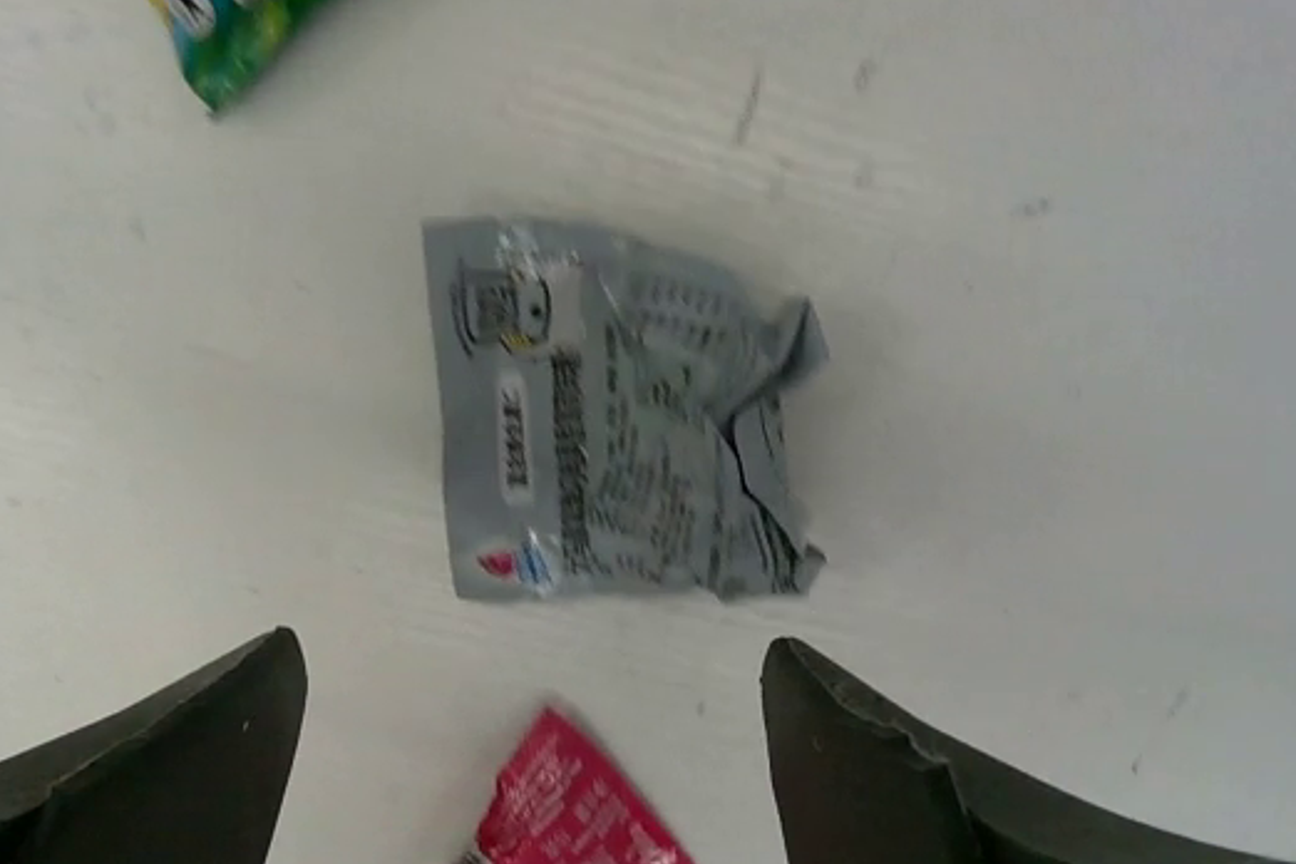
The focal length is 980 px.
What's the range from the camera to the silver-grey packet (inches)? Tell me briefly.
It's 8.1 in away.
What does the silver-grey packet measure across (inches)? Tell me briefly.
Close to 2.9 in.
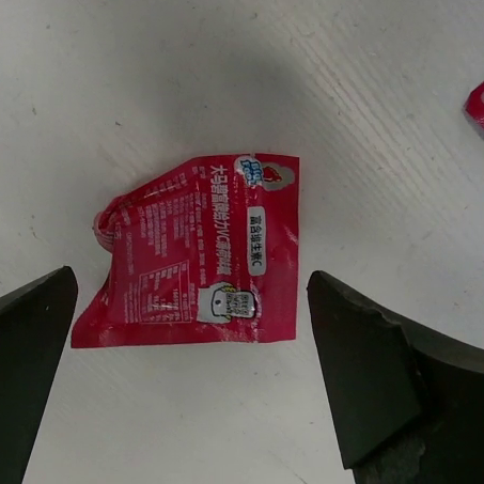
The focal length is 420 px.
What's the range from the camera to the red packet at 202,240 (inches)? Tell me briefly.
It's 7.2 in away.
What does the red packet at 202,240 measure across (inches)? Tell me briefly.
Close to 3.1 in.
